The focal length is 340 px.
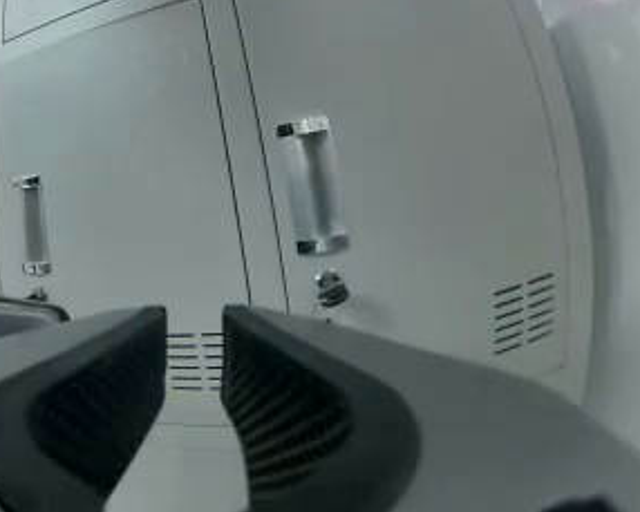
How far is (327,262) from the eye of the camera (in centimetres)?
28.7

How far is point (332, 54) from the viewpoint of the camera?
0.258 m

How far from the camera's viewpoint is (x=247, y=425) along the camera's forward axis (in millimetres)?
109

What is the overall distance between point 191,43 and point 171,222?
16.9 centimetres

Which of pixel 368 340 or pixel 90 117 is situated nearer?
pixel 368 340

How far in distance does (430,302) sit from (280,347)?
0.236 meters

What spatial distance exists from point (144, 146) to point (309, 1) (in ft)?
0.667

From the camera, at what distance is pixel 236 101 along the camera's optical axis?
0.263 metres

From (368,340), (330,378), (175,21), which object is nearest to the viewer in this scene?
(330,378)

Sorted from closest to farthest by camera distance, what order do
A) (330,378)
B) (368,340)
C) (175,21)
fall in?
(330,378), (368,340), (175,21)

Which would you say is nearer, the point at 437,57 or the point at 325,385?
the point at 325,385

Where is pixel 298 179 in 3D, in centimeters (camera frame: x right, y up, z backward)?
(-1.5, 5.9, -26.7)

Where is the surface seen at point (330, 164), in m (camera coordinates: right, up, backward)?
(0.010, 0.071, -0.271)

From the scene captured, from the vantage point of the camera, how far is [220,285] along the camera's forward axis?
29.6 cm

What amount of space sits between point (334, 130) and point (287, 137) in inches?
1.55

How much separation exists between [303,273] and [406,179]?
4.39 inches

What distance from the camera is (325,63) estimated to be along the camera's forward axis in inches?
10.21

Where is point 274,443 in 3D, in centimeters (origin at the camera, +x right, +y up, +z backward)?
(-1.0, -5.4, -9.8)

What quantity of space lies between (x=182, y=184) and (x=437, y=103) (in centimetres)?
23.0

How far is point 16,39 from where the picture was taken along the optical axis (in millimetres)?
220

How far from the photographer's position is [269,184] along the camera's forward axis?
0.280 m

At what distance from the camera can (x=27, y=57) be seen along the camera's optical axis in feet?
0.747

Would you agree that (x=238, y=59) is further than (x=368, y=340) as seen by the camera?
Yes
